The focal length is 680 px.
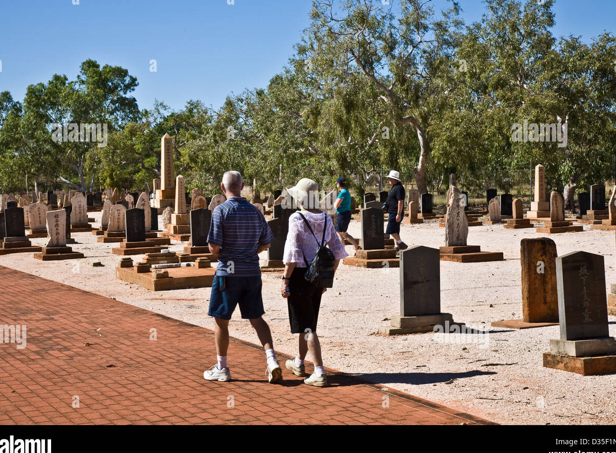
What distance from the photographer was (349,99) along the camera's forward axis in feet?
107

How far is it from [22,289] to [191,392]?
837 cm

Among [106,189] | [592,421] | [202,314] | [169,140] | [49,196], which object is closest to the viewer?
[592,421]

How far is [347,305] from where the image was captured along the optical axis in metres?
11.1

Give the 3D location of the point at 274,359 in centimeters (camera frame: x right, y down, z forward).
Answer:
(-31, 124, 634)

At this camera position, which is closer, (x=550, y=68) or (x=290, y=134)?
(x=550, y=68)

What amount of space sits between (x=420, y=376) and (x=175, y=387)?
7.78ft

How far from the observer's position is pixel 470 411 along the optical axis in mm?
5526

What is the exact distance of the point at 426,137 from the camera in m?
34.5

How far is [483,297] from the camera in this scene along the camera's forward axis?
11.3 meters

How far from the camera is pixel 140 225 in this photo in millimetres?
20912

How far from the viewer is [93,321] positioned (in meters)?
9.68

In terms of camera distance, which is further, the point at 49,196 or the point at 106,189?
the point at 106,189

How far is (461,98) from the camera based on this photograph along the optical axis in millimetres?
34973

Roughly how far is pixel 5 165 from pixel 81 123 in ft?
25.9

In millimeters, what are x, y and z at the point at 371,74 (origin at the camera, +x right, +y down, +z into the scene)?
(3194, -7660, 33976)

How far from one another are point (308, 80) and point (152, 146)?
20475 mm

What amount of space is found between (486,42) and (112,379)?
31.8m

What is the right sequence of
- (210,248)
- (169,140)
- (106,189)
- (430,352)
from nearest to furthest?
1. (210,248)
2. (430,352)
3. (169,140)
4. (106,189)

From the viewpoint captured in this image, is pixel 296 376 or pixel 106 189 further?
pixel 106 189

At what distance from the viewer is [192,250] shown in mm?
17568

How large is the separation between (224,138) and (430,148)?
1339 centimetres

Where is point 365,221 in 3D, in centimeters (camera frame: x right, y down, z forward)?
(140, -11, 1642)
